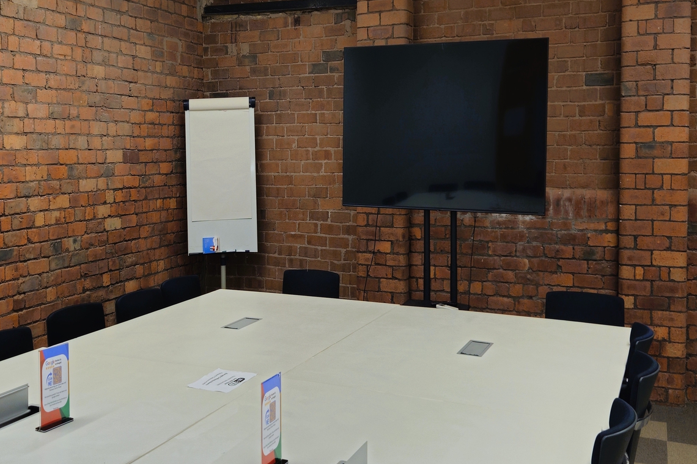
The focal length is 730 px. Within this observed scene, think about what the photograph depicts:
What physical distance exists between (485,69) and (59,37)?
9.18 feet

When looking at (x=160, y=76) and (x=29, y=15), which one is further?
(x=160, y=76)

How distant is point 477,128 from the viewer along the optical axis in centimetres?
462

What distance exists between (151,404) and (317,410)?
58 cm

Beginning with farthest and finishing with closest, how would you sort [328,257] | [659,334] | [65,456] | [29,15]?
[328,257]
[659,334]
[29,15]
[65,456]

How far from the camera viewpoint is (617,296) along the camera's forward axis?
4.66 meters

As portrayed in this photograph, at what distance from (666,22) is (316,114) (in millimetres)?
2684

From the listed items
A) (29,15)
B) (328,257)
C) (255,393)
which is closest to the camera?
(255,393)

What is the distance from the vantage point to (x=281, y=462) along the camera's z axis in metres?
2.09

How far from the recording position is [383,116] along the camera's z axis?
4.82 meters

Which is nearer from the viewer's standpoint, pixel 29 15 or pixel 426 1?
pixel 29 15

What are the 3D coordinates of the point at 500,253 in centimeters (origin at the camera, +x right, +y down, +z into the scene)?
(116, 16, 576)

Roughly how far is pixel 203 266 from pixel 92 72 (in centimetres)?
217

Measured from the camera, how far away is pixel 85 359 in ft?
10.2

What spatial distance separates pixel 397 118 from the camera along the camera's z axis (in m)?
4.78

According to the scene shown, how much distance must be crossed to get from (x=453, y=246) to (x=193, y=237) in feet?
7.40

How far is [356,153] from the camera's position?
4.93 m

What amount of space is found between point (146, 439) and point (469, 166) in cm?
297

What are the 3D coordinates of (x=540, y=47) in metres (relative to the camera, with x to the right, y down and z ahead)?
(1.16, -1.13, 4.50)

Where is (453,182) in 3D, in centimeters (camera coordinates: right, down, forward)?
(66, -32, 469)

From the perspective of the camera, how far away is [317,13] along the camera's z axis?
6.11m

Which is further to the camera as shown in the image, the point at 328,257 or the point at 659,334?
the point at 328,257

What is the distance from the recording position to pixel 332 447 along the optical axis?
7.30 feet
